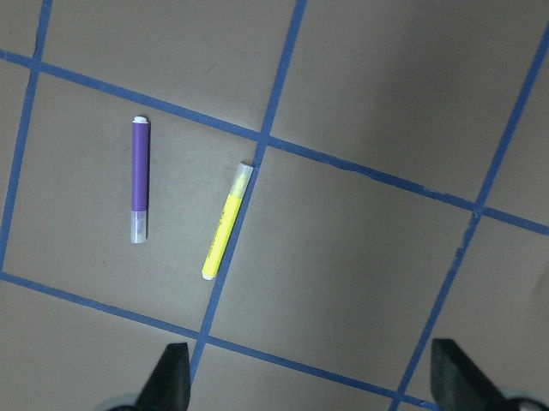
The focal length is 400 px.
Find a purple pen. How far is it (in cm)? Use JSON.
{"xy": [140, 126], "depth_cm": 40.2}
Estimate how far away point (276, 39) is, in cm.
39.4
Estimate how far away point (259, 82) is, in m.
0.403
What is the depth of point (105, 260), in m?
0.444
